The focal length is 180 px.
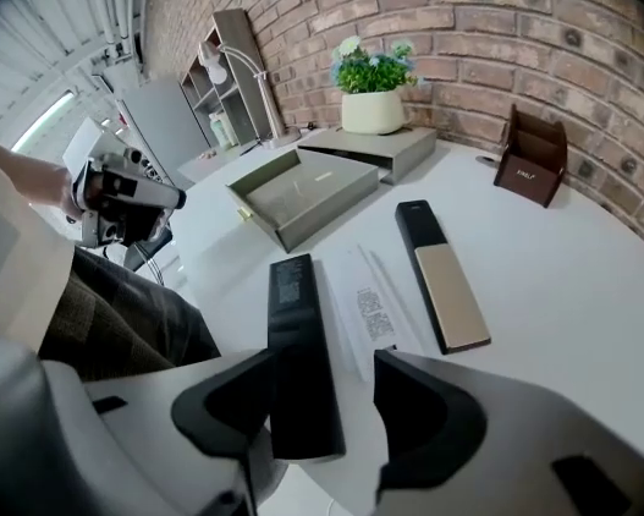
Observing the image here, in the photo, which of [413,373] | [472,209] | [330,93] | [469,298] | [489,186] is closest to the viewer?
[413,373]

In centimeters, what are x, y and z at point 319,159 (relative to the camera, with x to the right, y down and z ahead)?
(-0.5, -19.8, 34.7)

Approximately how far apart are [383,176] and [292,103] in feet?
2.129

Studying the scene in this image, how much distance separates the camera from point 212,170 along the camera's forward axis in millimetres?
702

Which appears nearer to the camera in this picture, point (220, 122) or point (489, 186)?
point (489, 186)

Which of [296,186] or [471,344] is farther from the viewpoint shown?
[296,186]

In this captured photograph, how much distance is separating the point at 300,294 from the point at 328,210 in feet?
0.388

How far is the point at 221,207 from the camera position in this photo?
37.1cm

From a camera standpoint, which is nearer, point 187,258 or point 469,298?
point 469,298

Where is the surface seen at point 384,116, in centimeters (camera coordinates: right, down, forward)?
(11.5, -26.4, 28.7)

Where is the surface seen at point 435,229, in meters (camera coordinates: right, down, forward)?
(0.121, -0.031, 0.177)

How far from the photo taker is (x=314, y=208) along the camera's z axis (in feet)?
0.719

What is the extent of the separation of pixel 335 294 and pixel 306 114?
75.5 centimetres

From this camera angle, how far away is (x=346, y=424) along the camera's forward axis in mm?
106

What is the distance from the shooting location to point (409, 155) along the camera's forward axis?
0.272 m

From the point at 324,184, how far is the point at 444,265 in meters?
0.237

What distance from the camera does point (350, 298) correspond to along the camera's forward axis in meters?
0.171

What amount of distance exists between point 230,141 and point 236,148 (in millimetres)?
108

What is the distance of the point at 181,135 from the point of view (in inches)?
50.19

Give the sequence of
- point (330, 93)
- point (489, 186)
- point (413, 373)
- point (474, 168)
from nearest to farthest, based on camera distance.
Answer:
point (413, 373) → point (489, 186) → point (474, 168) → point (330, 93)

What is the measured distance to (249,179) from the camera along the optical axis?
0.357 m

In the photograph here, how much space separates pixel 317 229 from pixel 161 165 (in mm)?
1974

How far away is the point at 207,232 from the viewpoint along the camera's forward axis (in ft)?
1.040
